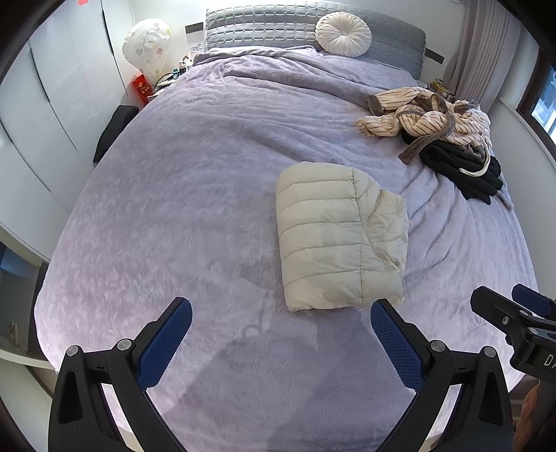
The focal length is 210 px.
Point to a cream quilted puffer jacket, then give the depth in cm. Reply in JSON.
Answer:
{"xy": [338, 234], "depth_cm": 33.3}

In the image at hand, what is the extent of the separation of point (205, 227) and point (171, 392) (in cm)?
35.1

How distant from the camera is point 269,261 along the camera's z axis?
0.415 meters

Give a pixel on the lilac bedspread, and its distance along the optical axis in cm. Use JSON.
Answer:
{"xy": [195, 194], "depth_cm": 49.7}

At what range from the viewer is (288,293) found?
328 mm

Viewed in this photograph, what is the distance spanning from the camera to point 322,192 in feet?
1.220

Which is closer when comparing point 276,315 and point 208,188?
point 276,315

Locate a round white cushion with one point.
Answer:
[343,33]

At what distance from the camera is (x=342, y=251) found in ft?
1.043

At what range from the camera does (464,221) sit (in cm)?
45.2

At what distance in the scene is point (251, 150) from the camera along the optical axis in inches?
22.85

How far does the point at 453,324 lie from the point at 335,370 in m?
0.279

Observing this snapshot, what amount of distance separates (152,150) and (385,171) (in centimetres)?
75.4

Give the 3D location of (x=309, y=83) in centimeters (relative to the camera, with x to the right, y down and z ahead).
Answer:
(13.2, -69.7, 79.2)

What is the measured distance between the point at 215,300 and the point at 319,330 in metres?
0.195

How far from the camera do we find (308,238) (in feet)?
1.111

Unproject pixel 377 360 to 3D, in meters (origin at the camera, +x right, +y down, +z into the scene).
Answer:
(0.167, 0.215, 0.300)

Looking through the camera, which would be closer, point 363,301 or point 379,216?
point 363,301

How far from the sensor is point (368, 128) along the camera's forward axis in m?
0.603

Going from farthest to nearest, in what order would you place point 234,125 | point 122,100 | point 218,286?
point 122,100, point 234,125, point 218,286
